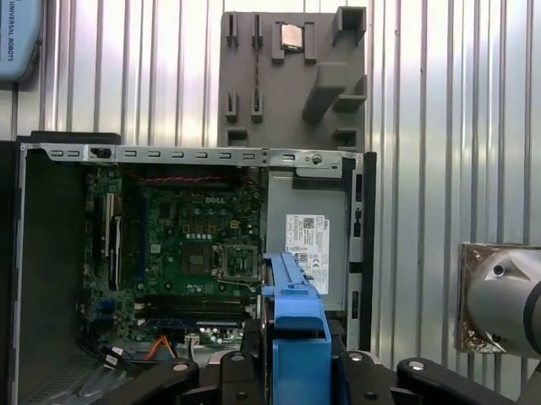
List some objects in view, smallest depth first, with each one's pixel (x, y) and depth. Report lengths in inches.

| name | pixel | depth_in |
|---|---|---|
| green computer motherboard | [177, 253] | 18.4 |
| silver CPU chip | [292, 35] | 18.6 |

